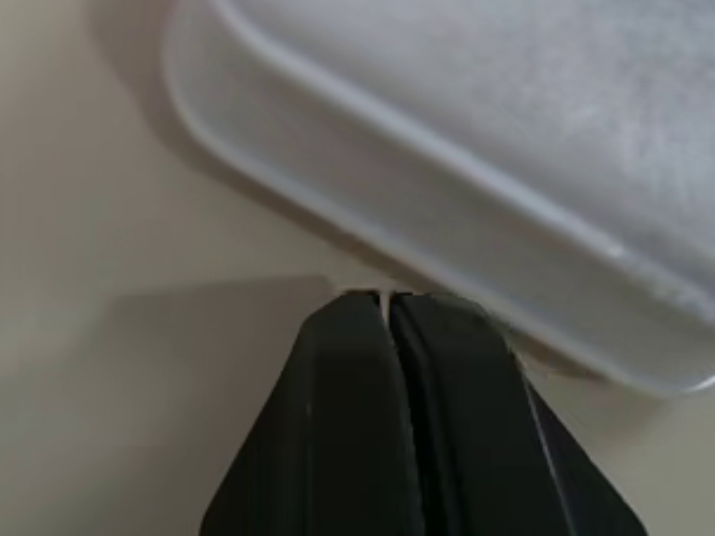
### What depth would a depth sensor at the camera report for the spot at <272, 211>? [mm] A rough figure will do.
105 mm.

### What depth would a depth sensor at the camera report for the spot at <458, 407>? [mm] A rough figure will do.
70 mm.

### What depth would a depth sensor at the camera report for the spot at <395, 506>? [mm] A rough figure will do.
62 mm.

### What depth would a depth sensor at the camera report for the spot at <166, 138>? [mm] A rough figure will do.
102 mm.

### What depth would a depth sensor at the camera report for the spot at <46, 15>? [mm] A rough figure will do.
102 mm.

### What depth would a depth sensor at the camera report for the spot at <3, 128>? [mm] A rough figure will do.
97 mm.

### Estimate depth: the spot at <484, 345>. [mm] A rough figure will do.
75 mm.

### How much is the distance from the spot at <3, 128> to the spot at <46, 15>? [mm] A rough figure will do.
15 mm.

